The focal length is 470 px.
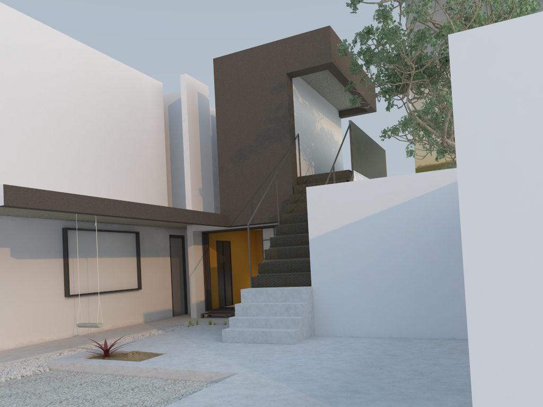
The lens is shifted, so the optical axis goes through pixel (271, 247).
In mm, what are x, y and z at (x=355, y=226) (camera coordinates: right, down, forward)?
(1214, -314, 6760)

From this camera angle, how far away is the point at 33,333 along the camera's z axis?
8.05 metres

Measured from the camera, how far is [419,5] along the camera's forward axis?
7.74 meters

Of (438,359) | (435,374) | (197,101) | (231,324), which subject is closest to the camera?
(435,374)

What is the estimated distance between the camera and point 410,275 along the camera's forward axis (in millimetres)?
6415

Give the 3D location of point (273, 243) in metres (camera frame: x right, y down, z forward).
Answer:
(0.04, -0.08, 8.37)

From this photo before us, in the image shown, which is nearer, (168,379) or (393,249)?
(168,379)

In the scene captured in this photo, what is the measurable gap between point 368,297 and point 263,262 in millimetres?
2159

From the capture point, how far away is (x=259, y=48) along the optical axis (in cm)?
991

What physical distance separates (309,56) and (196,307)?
601 cm

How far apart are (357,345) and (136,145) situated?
7199 mm

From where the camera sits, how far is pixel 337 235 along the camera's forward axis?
22.6 ft

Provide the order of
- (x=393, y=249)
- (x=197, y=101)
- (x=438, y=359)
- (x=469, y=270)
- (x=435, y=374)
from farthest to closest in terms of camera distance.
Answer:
(x=197, y=101), (x=393, y=249), (x=438, y=359), (x=435, y=374), (x=469, y=270)

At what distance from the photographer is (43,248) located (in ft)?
27.3

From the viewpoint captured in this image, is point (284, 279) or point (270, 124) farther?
point (270, 124)

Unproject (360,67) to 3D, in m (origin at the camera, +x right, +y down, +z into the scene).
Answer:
(1.68, -3.40, 8.82)

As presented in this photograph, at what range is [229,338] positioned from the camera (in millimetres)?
6798

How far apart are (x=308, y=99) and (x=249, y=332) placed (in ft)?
20.5

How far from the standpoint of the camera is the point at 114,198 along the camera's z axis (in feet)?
32.6

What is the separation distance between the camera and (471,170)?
237cm

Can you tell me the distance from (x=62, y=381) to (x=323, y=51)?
7517 mm

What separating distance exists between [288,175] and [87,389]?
19.6ft

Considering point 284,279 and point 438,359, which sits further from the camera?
point 284,279
